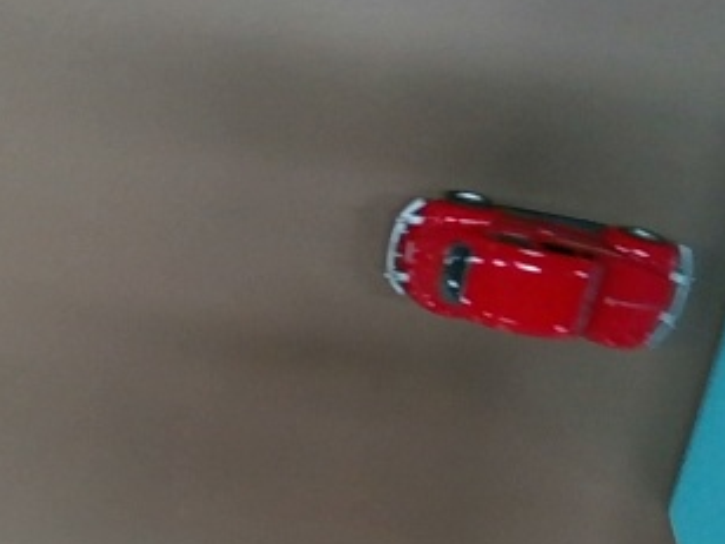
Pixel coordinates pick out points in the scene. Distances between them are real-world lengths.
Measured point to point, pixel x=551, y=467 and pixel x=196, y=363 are 16.6 cm apart.
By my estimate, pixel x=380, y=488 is 41.8 cm from the camera.
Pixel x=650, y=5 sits 34.5 cm from the camera.
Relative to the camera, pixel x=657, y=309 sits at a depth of 34.8 cm.
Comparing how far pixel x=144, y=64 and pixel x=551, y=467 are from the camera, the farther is pixel x=551, y=467.
